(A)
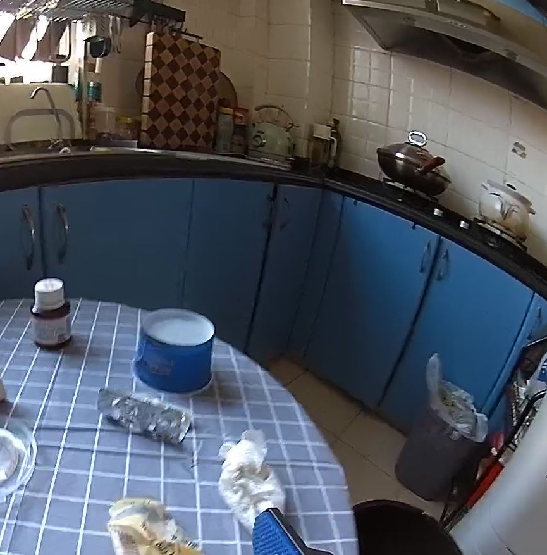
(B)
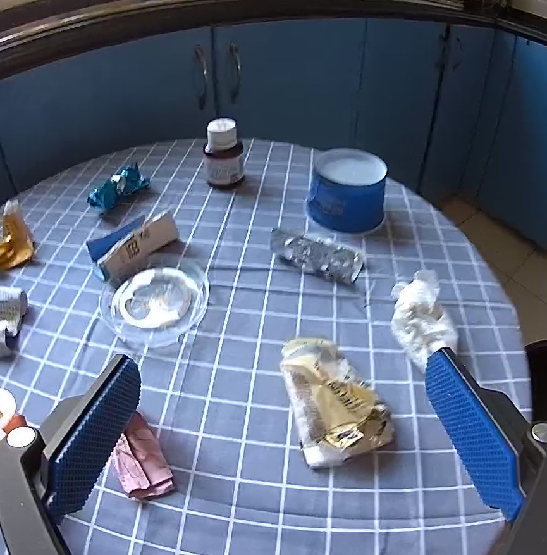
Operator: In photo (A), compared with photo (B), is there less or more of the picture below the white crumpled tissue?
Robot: less
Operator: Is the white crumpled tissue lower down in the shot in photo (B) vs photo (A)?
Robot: no
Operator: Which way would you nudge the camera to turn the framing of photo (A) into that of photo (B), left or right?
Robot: left
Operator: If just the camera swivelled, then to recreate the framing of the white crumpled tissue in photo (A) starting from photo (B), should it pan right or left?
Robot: right
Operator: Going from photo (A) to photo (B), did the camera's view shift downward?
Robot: yes
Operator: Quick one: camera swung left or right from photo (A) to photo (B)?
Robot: left
